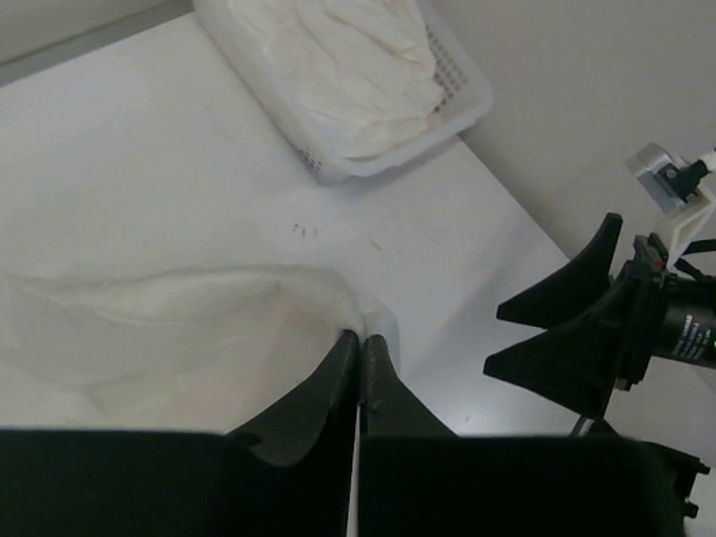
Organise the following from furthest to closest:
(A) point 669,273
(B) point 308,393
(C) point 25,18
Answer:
(C) point 25,18, (A) point 669,273, (B) point 308,393

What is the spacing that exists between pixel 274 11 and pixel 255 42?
0.094 meters

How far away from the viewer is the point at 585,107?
0.641 meters

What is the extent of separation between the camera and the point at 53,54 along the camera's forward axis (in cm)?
57.4

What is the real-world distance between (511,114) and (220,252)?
42.9 cm

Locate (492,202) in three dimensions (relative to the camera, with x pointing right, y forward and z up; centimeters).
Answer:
(18.8, 73.7, 9.2)

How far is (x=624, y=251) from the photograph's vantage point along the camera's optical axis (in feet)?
2.353

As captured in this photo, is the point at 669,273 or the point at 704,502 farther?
the point at 704,502

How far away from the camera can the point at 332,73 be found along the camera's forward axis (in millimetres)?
624

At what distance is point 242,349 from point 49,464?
0.494 m

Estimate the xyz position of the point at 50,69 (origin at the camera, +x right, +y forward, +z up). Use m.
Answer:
(-0.318, 0.566, 0.206)

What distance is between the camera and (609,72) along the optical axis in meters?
0.599

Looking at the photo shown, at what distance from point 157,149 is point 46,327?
0.215m

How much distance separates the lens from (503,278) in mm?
695

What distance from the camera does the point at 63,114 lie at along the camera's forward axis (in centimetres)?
55.2

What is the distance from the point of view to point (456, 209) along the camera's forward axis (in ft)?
2.319

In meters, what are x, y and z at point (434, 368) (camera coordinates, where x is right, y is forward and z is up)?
(0.088, 0.606, -0.114)

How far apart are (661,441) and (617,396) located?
0.088 m

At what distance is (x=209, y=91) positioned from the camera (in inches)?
24.74

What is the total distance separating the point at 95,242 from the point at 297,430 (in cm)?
50.1

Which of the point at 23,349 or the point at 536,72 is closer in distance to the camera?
the point at 23,349

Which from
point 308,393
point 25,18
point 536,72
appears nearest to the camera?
point 308,393
